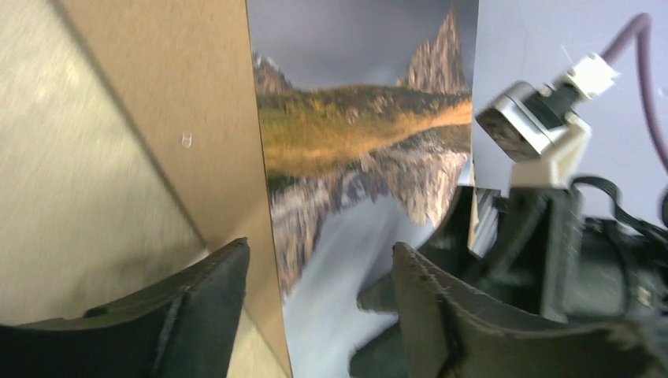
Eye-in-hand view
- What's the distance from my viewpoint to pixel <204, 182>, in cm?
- Approximately 14.6 cm
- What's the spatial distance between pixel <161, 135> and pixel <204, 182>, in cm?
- Approximately 2.6 cm
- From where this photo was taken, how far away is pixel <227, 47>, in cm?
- Approximately 14.5 cm
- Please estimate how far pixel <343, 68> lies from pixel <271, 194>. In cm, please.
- Approximately 9.0 cm
